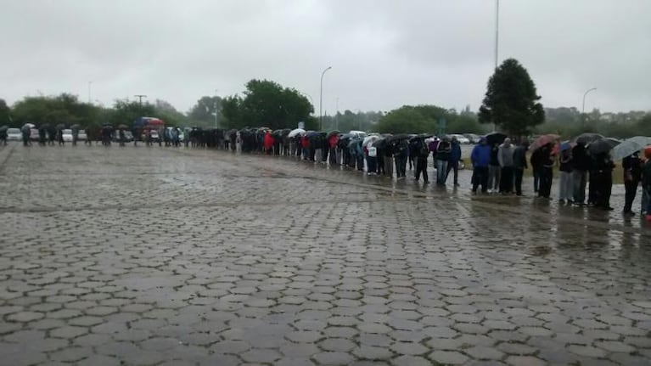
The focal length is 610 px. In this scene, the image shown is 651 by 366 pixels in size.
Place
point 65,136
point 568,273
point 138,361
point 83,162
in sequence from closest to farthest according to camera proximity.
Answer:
point 138,361, point 568,273, point 83,162, point 65,136

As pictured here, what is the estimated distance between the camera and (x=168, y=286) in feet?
20.1

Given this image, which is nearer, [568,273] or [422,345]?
[422,345]

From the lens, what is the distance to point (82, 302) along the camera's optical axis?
553cm

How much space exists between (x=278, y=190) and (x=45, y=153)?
24419 mm

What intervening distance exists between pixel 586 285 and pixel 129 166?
22109 mm

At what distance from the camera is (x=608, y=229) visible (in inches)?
432

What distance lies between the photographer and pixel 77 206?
12453 mm

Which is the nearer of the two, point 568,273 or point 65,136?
point 568,273

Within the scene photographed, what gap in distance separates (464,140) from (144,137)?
139ft

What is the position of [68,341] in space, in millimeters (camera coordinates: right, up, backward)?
(-1926, -1188, -4531)

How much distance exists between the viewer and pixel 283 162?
98.8 feet

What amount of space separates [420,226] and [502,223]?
5.76ft

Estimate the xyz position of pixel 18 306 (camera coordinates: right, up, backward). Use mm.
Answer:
(-2741, -1098, -5398)

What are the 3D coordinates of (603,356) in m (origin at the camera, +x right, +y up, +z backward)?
(2.03, -1.27, -4.43)

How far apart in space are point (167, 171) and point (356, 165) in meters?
7.99

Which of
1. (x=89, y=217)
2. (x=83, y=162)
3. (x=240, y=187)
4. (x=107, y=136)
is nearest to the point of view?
(x=89, y=217)

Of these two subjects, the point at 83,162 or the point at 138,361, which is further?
the point at 83,162

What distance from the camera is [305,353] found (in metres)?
4.36

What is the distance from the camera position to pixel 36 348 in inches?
173

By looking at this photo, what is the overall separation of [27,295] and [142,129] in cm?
5883

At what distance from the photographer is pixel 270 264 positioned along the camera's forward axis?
284 inches

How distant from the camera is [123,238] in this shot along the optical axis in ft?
29.0
